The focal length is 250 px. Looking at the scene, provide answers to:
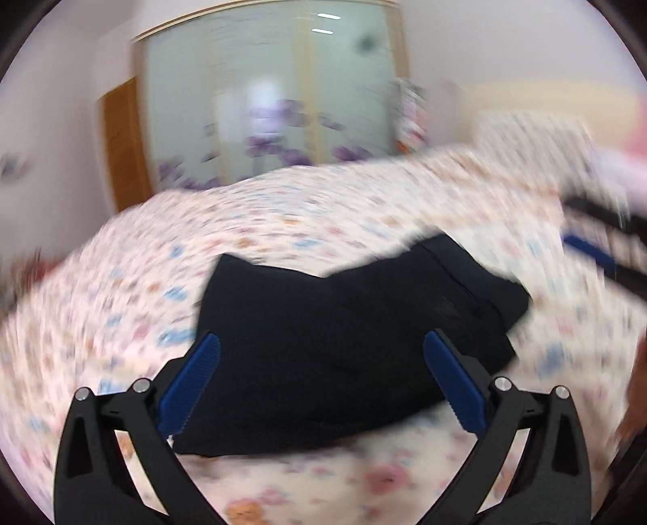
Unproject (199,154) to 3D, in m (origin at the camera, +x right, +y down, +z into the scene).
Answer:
(-1.124, -0.991, 1.899)

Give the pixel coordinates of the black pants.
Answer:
(344,343)

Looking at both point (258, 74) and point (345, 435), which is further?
point (258, 74)

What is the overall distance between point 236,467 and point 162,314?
27.0 cm

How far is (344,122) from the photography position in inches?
77.14

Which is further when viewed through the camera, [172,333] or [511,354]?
[172,333]

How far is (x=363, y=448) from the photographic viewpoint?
0.145m

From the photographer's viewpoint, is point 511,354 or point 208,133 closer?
point 511,354

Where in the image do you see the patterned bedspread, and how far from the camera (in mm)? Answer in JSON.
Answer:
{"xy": [283, 218], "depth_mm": 586}

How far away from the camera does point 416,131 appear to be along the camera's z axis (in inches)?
69.85

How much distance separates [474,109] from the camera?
106.3 cm

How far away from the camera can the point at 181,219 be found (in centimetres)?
73.9

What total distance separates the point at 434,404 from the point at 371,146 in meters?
2.293

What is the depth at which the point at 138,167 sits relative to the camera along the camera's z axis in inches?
70.94

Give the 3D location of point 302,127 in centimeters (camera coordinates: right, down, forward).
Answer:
(-18.0, -119.5, 193.5)

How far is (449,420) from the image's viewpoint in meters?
0.152

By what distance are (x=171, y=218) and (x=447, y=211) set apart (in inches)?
34.46

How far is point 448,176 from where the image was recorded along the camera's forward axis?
0.891 meters

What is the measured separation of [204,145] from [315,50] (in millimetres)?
1336
